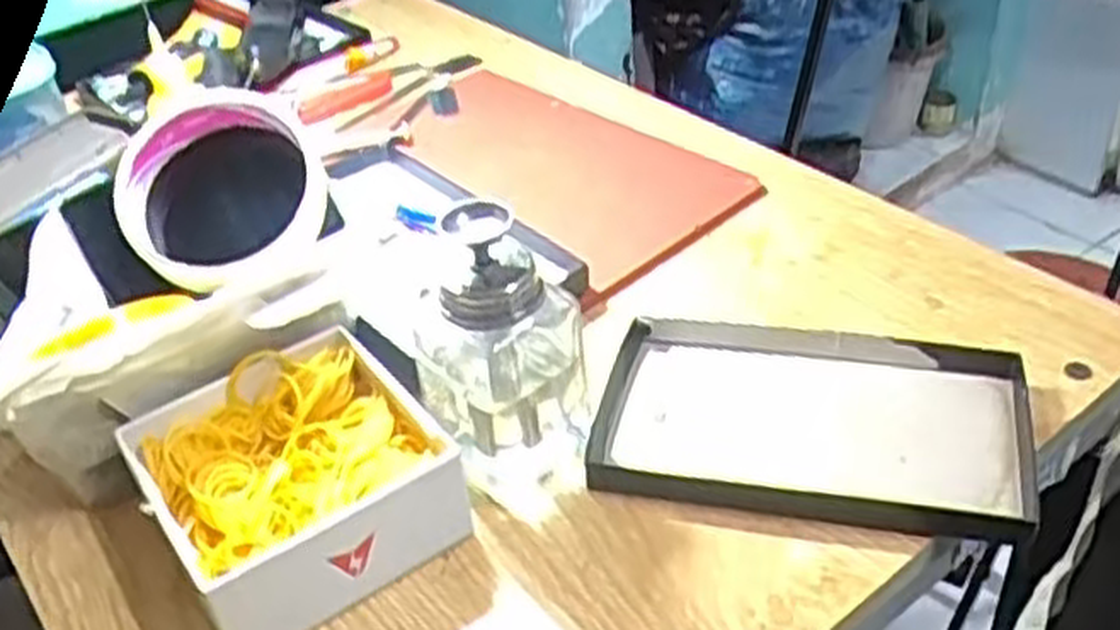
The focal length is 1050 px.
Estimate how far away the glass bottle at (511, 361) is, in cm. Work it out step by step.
Opposite edges: (497, 201), (520, 518)
Actual size ≈ 12.4 cm
Size in the image = √((520 - 497)² + (518 - 201)²) = 318 px
Distance = focal length × actual size / size in the image = 1050 × 12.4 / 318 = 40.9 cm
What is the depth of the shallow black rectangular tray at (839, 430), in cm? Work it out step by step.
Opposite edges: (599, 404), (1036, 458)
Actual size ≈ 18.6 cm
Size in the image = √((1036 - 599)² + (458 - 404)²) = 440 px
Distance = focal length × actual size / size in the image = 1050 × 18.6 / 440 = 44.4 cm
